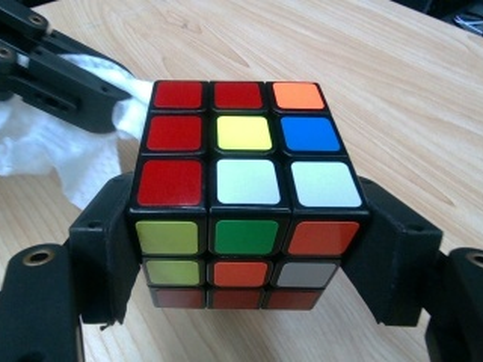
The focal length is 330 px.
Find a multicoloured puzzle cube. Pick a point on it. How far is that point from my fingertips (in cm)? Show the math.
Where the fingertips would meet: at (230, 199), depth: about 11.2 cm
Multicoloured puzzle cube: at (246, 196), depth: about 6.8 cm
Ahead = object depth - fingertip depth = 6.8 - 11.2 = -4.4 cm
Right of the fingertips: about 0.0 cm
Down from the fingertips: about -0.3 cm
Distance = sqrt(ahead^2 + right^2 + down^2) = sqrt((-4.4)^2 + 0.0^2 + (-0.3)^2) = 4.4 cm
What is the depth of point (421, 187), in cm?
19.3
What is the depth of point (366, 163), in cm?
20.6
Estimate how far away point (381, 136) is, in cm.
22.1
